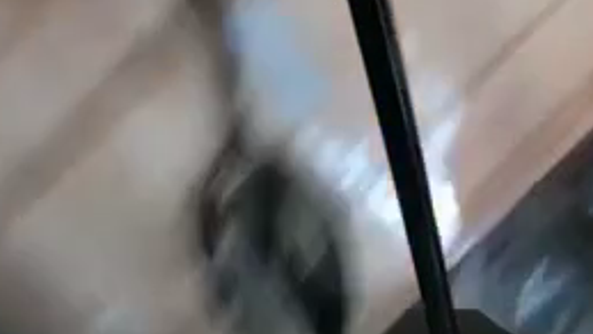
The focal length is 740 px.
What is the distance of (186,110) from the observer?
0.206 meters

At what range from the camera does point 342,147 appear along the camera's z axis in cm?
23.2

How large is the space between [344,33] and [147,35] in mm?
55

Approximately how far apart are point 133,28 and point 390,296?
0.132 metres

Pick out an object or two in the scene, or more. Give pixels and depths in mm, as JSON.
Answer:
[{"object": "dark-handled spoon", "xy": [273, 255], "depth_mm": 237}]

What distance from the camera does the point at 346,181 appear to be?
0.237 meters

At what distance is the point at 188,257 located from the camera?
0.742 feet

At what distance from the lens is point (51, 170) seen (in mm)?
199

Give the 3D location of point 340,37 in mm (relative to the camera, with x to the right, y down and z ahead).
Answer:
(13, -37, 215)

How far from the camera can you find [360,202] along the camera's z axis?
0.795 feet

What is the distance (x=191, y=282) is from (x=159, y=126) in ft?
0.173

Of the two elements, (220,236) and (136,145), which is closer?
(136,145)

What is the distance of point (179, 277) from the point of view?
0.229 metres

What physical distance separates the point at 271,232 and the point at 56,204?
0.209 ft

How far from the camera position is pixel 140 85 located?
0.651 feet

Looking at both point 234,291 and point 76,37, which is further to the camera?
point 234,291

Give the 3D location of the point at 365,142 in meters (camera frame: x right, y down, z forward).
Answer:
(0.022, -0.007, 0.234)
